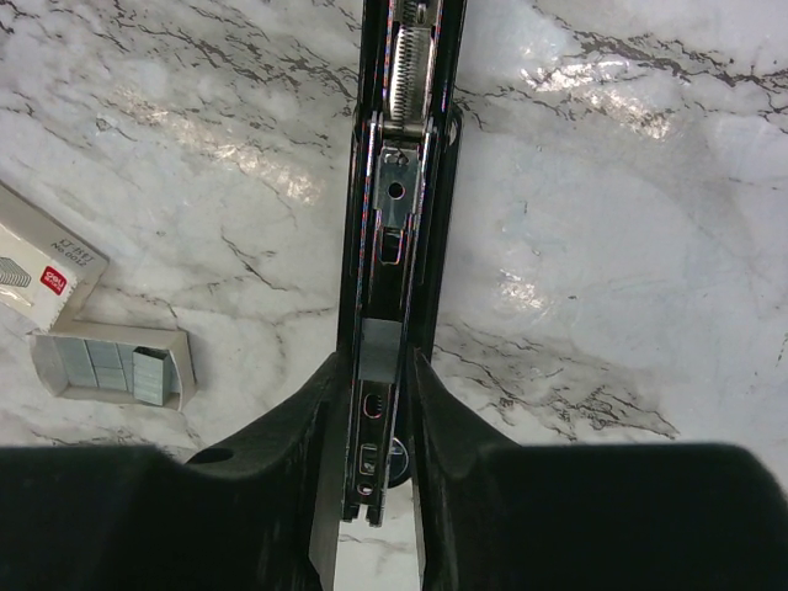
Query: What side-to-side motion aligns the claw with the box at x=51, y=271, in inches?
Result: 4.4 inches to the left
Query: Please estimate how far the box at x=51, y=271 lies ahead of the gripper tips along its pointing axis. Answer in inches.
Result: 1.2 inches
